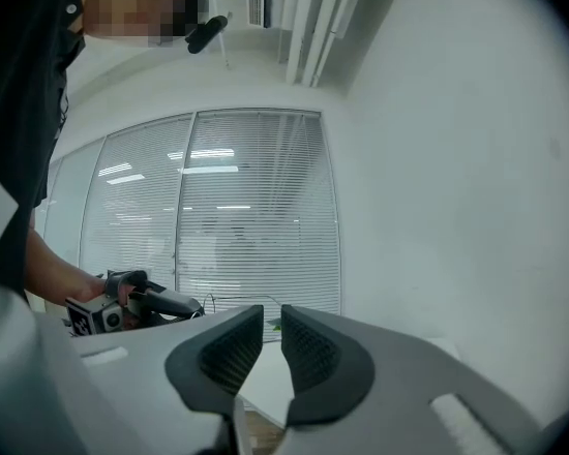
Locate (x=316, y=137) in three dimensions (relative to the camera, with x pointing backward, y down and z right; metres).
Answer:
(-1.190, -0.748, 0.269)

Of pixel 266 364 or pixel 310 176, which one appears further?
pixel 310 176

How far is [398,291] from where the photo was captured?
749 mm

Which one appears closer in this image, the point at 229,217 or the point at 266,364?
the point at 266,364

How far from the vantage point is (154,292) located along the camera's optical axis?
0.162m

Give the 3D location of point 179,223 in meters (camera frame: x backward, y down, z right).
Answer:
(-0.952, -0.026, -0.725)

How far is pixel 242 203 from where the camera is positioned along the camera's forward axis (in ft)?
3.358

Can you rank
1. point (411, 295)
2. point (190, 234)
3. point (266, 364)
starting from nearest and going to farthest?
1. point (266, 364)
2. point (411, 295)
3. point (190, 234)

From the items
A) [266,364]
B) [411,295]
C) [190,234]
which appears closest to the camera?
[266,364]

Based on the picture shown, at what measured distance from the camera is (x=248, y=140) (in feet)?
3.651

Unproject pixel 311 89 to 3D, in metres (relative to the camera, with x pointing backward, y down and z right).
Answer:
(-1.238, -1.345, 0.288)

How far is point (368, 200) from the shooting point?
1.042 metres

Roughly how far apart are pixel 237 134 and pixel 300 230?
898 millimetres

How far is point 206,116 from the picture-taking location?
1.112 meters

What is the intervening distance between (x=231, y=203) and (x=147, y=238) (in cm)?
69.0

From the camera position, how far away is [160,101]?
3.456 ft

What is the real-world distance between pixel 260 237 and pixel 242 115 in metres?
1.057

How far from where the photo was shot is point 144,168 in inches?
38.44

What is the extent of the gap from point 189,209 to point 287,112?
3.731ft

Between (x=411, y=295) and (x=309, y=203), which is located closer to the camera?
(x=411, y=295)

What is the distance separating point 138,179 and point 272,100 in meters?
1.335

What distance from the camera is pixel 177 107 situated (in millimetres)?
1059

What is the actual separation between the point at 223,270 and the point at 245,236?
10.31 inches
